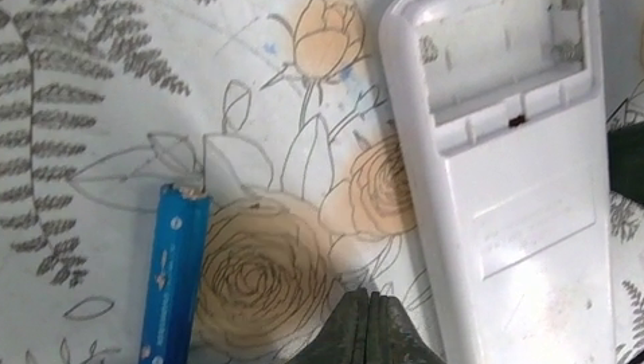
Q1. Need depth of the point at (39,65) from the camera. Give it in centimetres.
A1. 11.2

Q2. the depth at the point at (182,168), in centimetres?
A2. 12.5

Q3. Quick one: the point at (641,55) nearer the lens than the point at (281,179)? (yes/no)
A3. no

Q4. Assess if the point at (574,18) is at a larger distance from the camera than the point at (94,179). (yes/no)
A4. yes

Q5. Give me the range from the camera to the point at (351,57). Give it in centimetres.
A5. 13.3

